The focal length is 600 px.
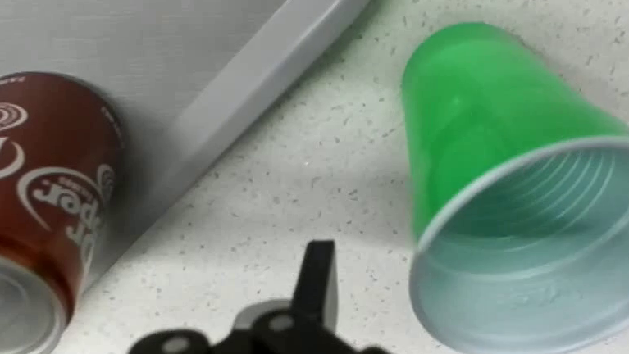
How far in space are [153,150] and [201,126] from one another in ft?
0.088

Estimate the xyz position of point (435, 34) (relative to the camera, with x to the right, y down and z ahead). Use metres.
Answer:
(0.051, -0.061, 0.251)

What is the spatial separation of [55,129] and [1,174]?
3.3cm

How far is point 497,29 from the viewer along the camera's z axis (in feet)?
0.799

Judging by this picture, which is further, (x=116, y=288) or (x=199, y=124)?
(x=116, y=288)

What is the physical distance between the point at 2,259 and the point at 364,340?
235 mm

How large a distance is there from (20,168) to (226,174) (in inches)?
4.10

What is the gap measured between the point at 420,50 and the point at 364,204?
8.8cm

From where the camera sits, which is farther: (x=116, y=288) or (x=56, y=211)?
(x=116, y=288)

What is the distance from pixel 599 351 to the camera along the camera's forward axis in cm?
38.7

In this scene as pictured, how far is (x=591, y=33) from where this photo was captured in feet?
0.841

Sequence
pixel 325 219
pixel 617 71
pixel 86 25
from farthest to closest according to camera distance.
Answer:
pixel 325 219
pixel 617 71
pixel 86 25

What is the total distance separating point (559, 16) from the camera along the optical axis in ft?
0.826

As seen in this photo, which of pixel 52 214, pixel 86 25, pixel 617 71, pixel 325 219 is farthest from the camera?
pixel 325 219

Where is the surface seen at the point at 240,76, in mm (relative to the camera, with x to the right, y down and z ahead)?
(-29, -41, 249)

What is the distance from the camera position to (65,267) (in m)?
0.188

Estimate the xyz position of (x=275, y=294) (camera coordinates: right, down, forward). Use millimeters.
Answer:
(-21, 65, 335)

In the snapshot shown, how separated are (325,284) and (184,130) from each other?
0.490 feet

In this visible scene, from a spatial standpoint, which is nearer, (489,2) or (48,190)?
(48,190)

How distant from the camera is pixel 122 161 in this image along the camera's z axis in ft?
0.890

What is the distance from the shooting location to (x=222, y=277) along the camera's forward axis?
0.325 m

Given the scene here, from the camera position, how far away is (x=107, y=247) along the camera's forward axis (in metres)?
0.287

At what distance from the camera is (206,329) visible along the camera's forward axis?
34.6 centimetres
